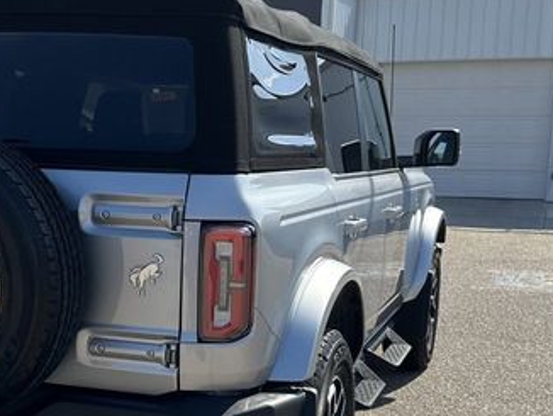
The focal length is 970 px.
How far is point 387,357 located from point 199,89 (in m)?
2.63

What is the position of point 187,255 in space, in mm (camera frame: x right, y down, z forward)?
(-258, 137, 2810)

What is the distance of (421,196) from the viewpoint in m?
6.09

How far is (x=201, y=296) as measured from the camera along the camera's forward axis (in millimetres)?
2810

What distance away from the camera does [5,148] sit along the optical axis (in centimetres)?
280

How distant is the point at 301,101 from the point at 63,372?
4.65 ft

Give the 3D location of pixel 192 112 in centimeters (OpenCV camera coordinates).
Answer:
(-26, -29, 301)

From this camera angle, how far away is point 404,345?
555 cm

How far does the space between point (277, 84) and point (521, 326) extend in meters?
5.01

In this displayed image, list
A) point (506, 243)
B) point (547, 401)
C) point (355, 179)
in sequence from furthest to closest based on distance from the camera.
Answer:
point (506, 243) → point (547, 401) → point (355, 179)

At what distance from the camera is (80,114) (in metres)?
3.06

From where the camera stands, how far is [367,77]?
17.5 ft

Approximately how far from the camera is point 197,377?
9.37 ft

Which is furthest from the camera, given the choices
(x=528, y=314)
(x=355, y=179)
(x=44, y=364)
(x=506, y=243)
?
(x=506, y=243)

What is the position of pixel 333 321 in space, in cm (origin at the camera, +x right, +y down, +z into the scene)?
(21, 43, 370)

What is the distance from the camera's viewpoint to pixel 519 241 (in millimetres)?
13599

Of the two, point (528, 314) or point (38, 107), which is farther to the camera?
point (528, 314)

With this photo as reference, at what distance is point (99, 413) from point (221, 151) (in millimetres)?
859

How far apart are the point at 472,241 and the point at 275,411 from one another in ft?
35.6

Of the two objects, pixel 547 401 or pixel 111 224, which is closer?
pixel 111 224

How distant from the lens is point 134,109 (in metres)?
3.05

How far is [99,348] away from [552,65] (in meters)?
17.9

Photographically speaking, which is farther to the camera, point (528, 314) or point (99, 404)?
point (528, 314)
